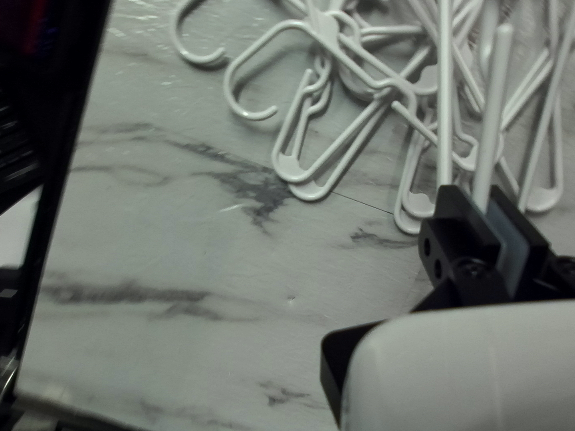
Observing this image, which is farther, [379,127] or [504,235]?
[379,127]

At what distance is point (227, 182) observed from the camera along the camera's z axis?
1.189 ft

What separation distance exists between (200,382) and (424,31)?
36.2 cm

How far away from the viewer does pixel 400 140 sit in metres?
0.348

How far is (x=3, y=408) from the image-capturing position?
382 millimetres

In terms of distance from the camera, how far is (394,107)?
32.2 cm

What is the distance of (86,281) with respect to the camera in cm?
38.8

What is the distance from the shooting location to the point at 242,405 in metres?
0.409

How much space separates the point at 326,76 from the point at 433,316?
0.291 meters

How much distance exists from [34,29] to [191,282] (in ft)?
0.818

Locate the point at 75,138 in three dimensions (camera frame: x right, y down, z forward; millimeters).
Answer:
(-179, -65, 361)

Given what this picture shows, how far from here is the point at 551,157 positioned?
34.5 cm

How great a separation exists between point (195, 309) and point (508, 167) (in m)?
0.297

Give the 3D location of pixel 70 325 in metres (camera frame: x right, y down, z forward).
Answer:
(-0.203, 0.103, 0.398)

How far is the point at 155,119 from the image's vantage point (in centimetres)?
35.4

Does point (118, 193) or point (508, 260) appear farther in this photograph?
point (118, 193)

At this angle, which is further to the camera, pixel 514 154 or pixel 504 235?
pixel 514 154

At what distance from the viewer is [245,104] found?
349 mm

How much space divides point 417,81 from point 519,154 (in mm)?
104

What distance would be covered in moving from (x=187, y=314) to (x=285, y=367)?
104mm

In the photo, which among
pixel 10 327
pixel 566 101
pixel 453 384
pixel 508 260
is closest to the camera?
pixel 453 384

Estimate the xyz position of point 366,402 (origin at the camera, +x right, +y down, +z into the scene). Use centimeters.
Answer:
(1.2, 2.9, 6.6)

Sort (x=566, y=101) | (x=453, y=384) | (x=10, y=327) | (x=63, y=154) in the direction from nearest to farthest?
(x=453, y=384)
(x=566, y=101)
(x=63, y=154)
(x=10, y=327)
